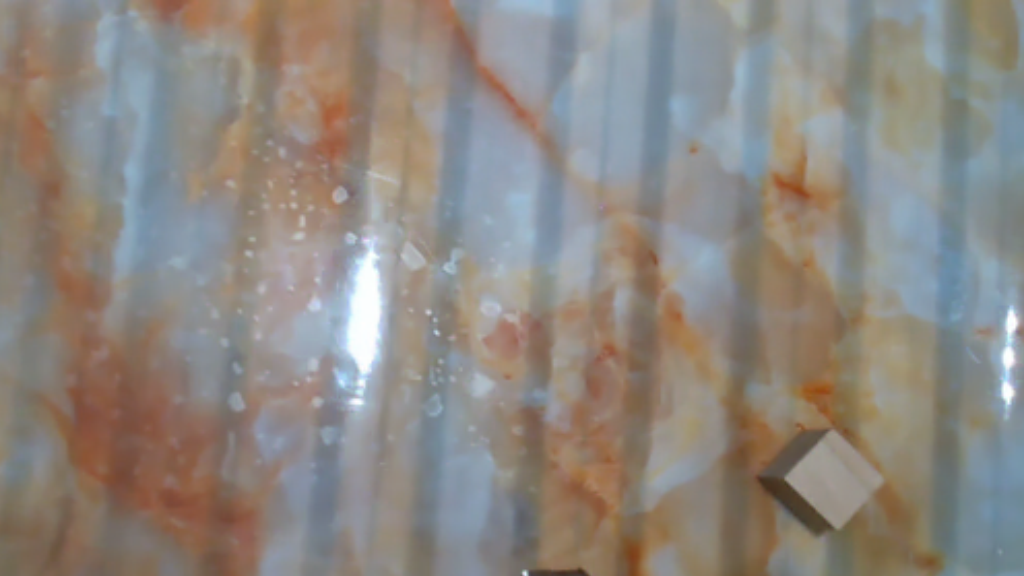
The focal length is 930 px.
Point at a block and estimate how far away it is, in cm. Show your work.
Location: (822, 477)
Edges: (786, 446), (856, 510)
Apparent size = sqrt((856 - 786)^2 + (510 - 446)^2) = 95 px
Actual size ≈ 3.7 cm
Depth = focal length * actual size / apparent size = 930 * 3.7 / 95 = 36.2 cm
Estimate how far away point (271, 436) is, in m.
0.42
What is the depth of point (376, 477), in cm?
41.4
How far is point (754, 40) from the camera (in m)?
0.43
